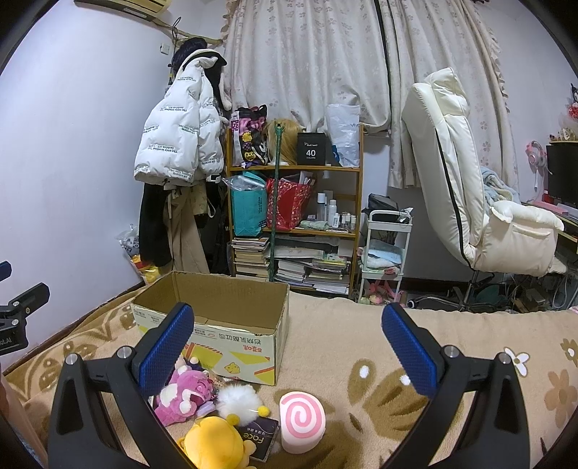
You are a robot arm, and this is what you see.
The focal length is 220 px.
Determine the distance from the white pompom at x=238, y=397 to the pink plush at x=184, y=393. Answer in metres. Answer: Roughly 0.070 metres.
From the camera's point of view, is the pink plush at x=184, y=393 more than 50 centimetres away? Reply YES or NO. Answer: NO
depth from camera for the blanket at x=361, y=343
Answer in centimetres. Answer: Looks like 38.3 centimetres.
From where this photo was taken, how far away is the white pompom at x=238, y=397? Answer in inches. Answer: I'd estimate 9.0 inches.
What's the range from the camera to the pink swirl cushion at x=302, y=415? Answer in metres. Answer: I'd estimate 0.202 metres.
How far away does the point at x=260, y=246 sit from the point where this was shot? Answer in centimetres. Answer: I'd say 118.0 centimetres.
